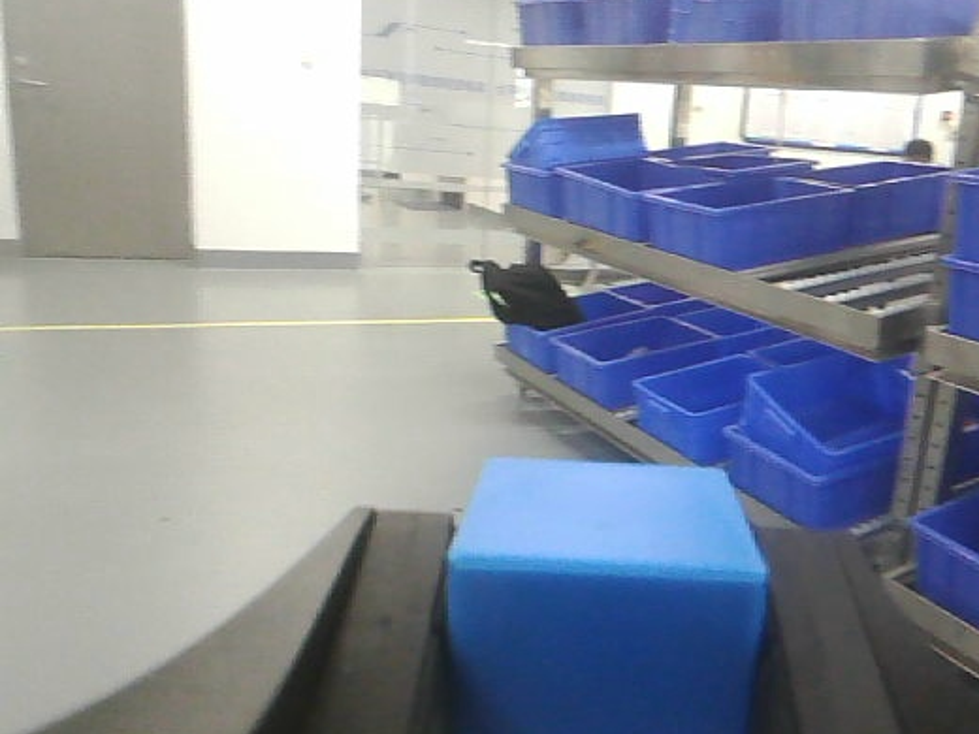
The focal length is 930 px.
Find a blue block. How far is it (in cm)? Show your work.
Pixel: (609, 580)
Edge pixels: (450, 644), (756, 656)
Size in pixels = √((756 - 450)² + (656 - 644)²) = 306 px
Actual size ≈ 3.2 cm
Depth = focal length · actual size / size in pixels = 930 · 3.2 / 306 = 9.7 cm
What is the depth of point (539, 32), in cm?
267.9
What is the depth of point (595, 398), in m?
2.82
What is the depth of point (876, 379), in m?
2.33
